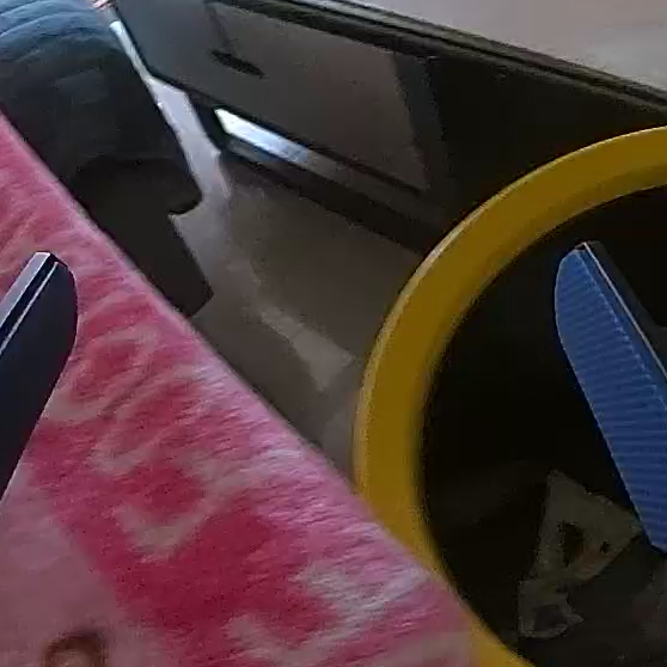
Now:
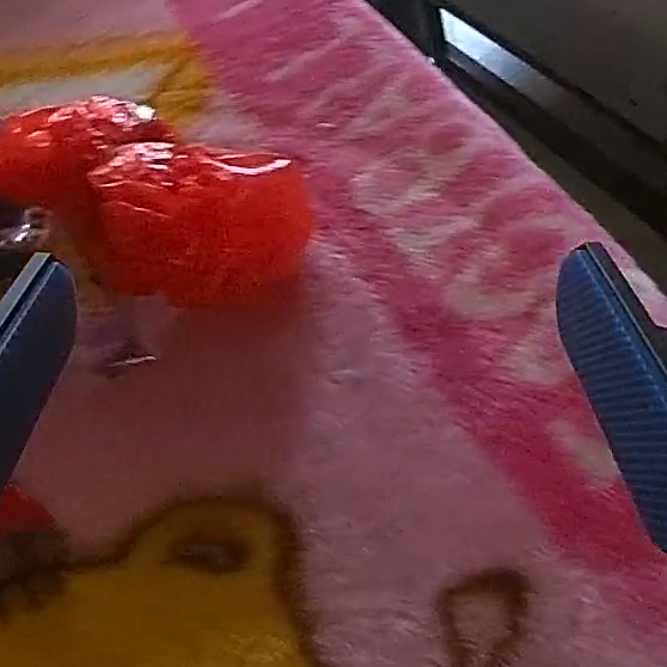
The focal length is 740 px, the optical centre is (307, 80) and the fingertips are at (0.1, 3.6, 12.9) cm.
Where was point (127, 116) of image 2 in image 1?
out of view
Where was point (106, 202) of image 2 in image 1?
out of view
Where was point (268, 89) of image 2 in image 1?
out of view
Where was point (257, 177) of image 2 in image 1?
out of view
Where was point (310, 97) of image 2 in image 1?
out of view
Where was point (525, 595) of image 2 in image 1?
[103, 652]
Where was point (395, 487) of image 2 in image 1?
[7, 569]
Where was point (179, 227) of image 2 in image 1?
out of view
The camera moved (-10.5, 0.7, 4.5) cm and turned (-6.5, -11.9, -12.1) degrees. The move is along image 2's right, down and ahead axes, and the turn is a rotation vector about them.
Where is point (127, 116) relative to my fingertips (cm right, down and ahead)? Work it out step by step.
Match in image 1: out of view, so can't triangulate
Estimated depth ≈ 24.0 cm
Right of the camera ≈ -6.0 cm
Down from the camera ≈ 1.2 cm
From the fingertips = (right, down, depth) - fingertips = (-6.0, 1.2, 24.0) - (0.1, 3.6, 12.9) = (-6.1, -2.4, 11.1) cm
If I closed now, would that point be between the fingertips? no
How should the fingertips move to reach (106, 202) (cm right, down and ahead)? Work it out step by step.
Match in image 1: out of view, so can't triangulate
Estimated depth ≈ 20.9 cm
Right of the camera ≈ -5.9 cm
Down from the camera ≈ 3.6 cm
From the fingertips = (right, down, depth) - fingertips = (-5.9, 3.6, 20.9) - (0.1, 3.6, 12.9) = (-6.0, 0.0, 8.0) cm
If I closed now, would that point be between the fingertips? no
